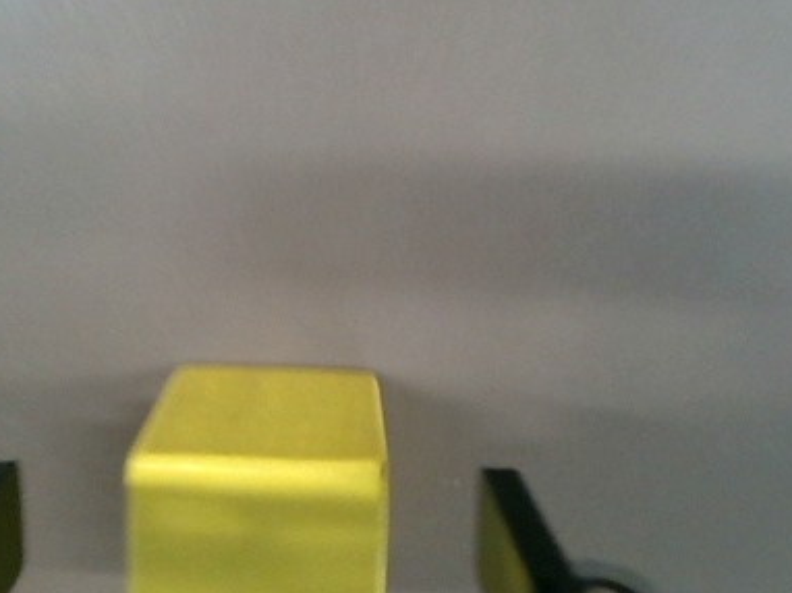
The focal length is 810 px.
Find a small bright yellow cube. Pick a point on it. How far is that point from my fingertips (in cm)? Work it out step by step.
Where the fingertips would meet: at (257, 490), depth ~ 16.4 cm
Small bright yellow cube: at (256, 469), depth ~ 15.3 cm
Forward = object depth - fingertip depth = 15.3 - 16.4 = -1.1 cm
Right of the fingertips ~ 0.1 cm
Down from the fingertips ~ -0.8 cm
Distance = sqrt(forward**2 + right**2 + down**2) = sqrt((-1.1)**2 + 0.1**2 + (-0.8)**2) = 1.4 cm
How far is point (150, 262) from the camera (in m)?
0.197
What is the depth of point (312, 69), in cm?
18.9
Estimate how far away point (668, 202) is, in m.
0.192
